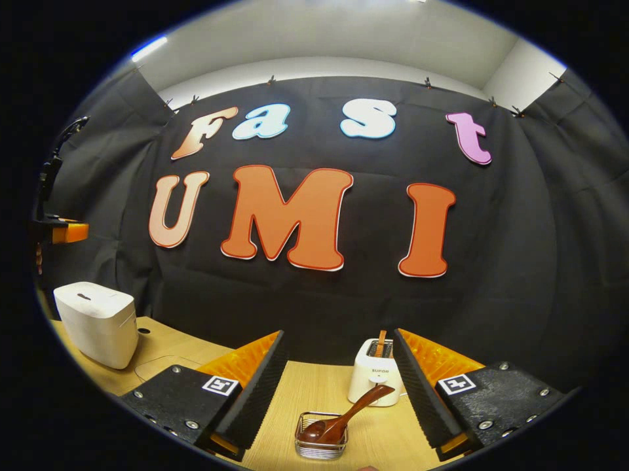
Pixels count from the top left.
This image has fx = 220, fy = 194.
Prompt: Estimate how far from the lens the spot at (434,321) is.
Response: 52.4 centimeters

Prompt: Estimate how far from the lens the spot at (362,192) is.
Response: 56.7 centimeters

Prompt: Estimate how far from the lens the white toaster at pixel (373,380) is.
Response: 31.7 centimeters

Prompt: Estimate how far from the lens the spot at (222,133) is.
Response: 65.9 centimeters

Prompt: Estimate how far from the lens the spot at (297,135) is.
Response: 62.6 centimeters

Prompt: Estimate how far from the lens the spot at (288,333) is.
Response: 57.7 centimeters

